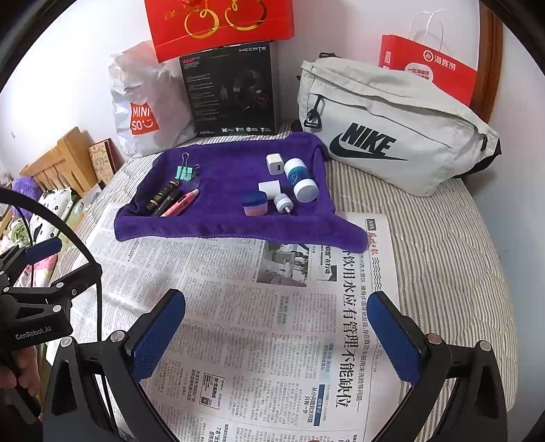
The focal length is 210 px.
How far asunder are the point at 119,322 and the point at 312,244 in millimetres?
289

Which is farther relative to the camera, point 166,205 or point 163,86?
point 163,86

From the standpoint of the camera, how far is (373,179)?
36.3cm

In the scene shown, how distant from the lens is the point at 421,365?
0.049 m

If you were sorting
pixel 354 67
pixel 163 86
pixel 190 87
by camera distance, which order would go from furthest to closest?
pixel 190 87 → pixel 163 86 → pixel 354 67

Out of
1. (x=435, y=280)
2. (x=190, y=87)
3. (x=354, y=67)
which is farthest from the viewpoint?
(x=190, y=87)

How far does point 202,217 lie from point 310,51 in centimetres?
45.2

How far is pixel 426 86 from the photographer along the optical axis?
240 millimetres

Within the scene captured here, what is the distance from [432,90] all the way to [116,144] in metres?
1.021

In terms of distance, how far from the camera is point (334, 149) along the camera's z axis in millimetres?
373

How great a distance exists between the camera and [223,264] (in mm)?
270

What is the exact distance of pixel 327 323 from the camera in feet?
0.674

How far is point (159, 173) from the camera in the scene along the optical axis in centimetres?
39.1

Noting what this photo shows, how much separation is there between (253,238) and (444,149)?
0.334 meters

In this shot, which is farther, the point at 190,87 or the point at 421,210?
the point at 190,87

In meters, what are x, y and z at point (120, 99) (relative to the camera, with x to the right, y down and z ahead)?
(-0.382, -0.310, 0.368)

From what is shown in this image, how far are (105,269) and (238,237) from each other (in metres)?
0.237

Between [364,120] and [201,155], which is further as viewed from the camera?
[201,155]

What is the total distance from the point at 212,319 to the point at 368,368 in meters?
0.182

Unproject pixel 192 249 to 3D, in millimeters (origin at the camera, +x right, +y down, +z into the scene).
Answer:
(-115, 40, 289)

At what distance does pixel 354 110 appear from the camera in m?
0.314

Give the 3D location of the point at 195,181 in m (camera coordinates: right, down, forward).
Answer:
(-0.146, -0.075, 0.383)

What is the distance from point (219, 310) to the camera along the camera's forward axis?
0.226 meters
